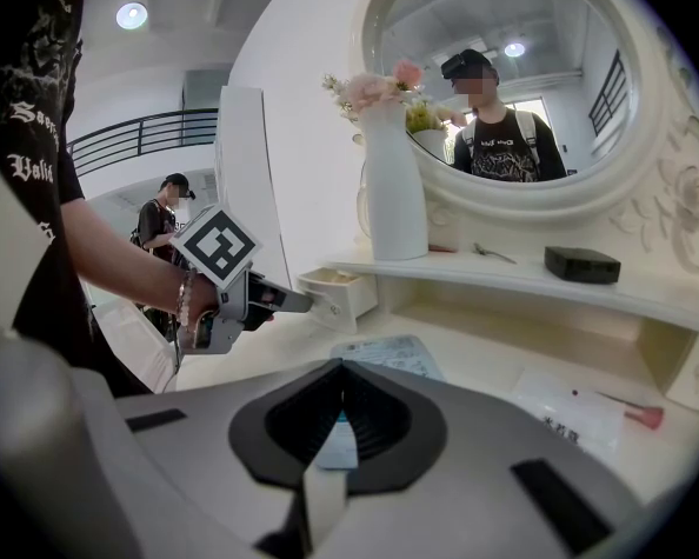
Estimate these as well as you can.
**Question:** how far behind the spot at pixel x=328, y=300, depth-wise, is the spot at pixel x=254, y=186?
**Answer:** About 57.5 cm

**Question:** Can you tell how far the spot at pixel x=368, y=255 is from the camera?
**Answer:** About 31.7 cm

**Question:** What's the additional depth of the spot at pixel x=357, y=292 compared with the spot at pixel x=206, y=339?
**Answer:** About 8.4 cm

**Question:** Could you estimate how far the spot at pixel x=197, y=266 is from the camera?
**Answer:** About 13.4 cm

